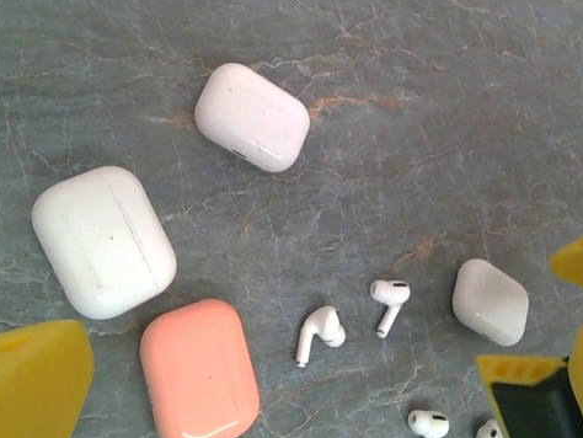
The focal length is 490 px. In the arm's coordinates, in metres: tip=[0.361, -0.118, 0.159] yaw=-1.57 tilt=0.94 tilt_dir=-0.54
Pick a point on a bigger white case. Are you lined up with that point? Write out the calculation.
Bigger white case: pixel (102, 239)
Going straight down, the gripper lands at: (145, 333)
Offset right in the image ≈ -0.023 m
Offset up in the image ≈ 0.036 m
Image right, in the arm's axes = (cos(yaw), sin(yaw)) = (cos(-1.57), sin(-1.57)) = (0.001, -1.000)
Image up, in the arm's axes = (-sin(yaw), cos(yaw)) = (1.000, 0.001)
Move = offset right * image right + offset up * image up = -0.023 * (0.001, -1.000) + 0.036 * (1.000, 0.001) = (0.036, 0.023) m
New position = tip + move = (0.361, -0.118) + (0.036, 0.023) = (0.397, -0.095) m
Distance to move = sqrt(0.036^2 + 0.023^2) = 0.043 m
Lined up (within 0.02 m)? 0.043 >= 0.02, so no
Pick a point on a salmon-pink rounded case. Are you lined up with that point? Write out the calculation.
Salmon-pink rounded case: pixel (199, 373)
Going straight down, the gripper lands at: (145, 333)
Offset right in the image ≈ 0.022 m
Offset up in the image ≈ -0.016 m
Image right, in the arm's axes = (cos(yaw), sin(yaw)) = (cos(-1.57), sin(-1.57)) = (0.001, -1.000)
Image up, in the arm's axes = (-sin(yaw), cos(yaw)) = (1.000, 0.001)
Move = offset right * image right + offset up * image up = 0.022 * (0.001, -1.000) + (-0.016) * (1.000, 0.001) = (-0.016, -0.022) m
New position = tip + move = (0.361, -0.118) + (-0.016, -0.022) = (0.345, -0.140) m
Distance to move = sqrt((-0.016)^2 + (-0.022)^2) = 0.027 m
Lined up (within 0.02 m)? 0.027 >= 0.02, so no
